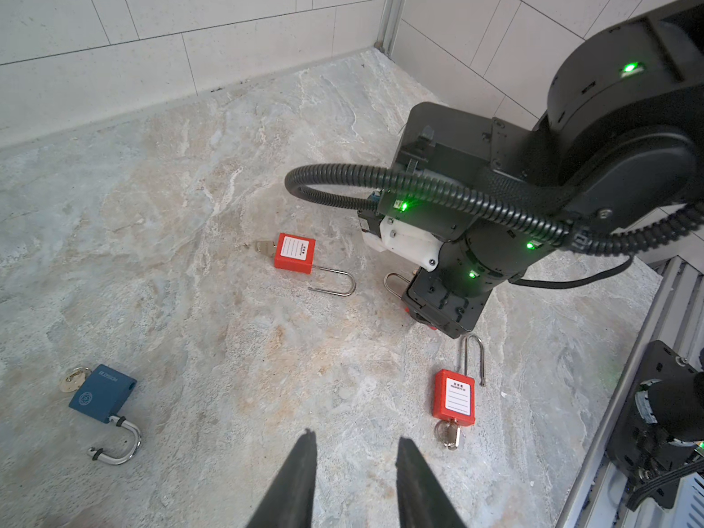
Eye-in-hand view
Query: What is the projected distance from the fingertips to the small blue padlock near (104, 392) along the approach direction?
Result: 13.8 cm
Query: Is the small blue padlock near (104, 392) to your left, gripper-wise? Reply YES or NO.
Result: YES
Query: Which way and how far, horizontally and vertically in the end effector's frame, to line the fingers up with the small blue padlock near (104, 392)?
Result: 22.0 cm to the left, then 11.9 cm down
